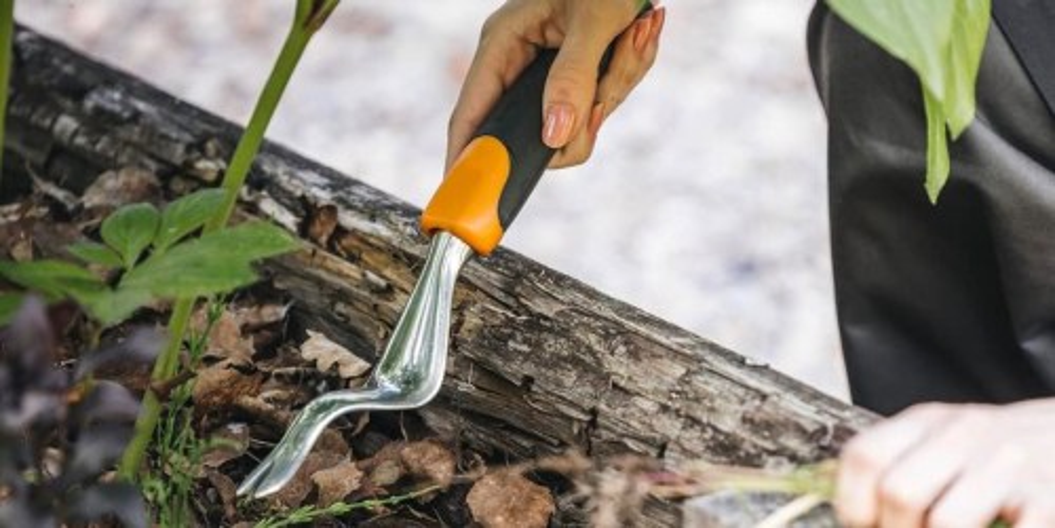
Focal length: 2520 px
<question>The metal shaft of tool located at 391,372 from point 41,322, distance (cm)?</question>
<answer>29.6</answer>
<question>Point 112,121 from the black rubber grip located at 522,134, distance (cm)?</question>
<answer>34.1</answer>
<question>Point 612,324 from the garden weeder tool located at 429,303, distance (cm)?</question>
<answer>9.7</answer>
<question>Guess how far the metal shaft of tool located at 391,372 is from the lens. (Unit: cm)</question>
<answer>126.3</answer>
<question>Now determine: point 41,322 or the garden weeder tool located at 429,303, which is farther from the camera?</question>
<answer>garden weeder tool located at 429,303</answer>
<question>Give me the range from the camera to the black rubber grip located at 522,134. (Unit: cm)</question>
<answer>130.4</answer>
